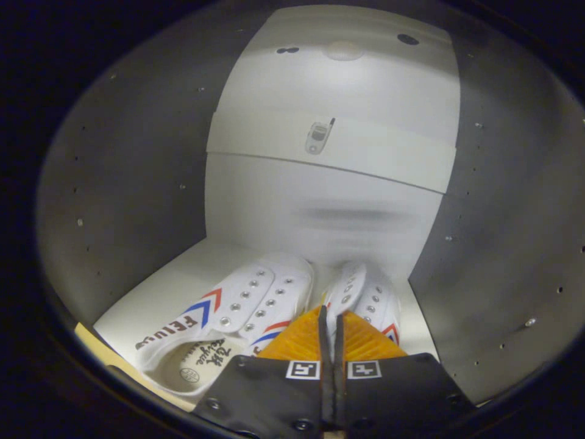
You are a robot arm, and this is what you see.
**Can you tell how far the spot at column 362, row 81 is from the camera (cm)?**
Close to 18.7 centimeters.

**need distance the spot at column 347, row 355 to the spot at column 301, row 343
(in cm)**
Just about 2.7 centimeters.

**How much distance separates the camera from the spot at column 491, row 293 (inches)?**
Around 3.2 inches.

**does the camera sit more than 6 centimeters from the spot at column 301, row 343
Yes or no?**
yes

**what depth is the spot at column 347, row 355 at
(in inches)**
I'd estimate 2.9 inches.

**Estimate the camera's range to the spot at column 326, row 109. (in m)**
It's roughly 0.211 meters from the lens.

